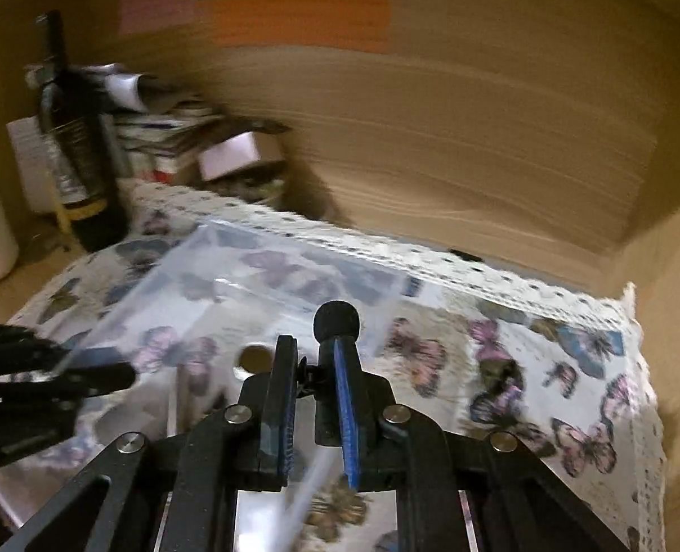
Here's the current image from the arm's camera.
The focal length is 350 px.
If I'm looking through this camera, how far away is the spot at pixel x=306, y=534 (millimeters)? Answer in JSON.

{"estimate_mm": 163}

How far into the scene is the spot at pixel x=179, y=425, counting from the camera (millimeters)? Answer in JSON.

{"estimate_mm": 201}

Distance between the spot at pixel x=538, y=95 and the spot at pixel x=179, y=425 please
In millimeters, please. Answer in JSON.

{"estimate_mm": 418}

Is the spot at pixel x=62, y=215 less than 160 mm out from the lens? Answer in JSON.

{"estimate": false}

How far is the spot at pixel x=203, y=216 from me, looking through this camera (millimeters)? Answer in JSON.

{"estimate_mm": 348}

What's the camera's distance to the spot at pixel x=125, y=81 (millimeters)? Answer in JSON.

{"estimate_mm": 260}

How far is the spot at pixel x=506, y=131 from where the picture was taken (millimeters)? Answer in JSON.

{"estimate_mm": 304}

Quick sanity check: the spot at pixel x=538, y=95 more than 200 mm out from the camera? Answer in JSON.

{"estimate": true}

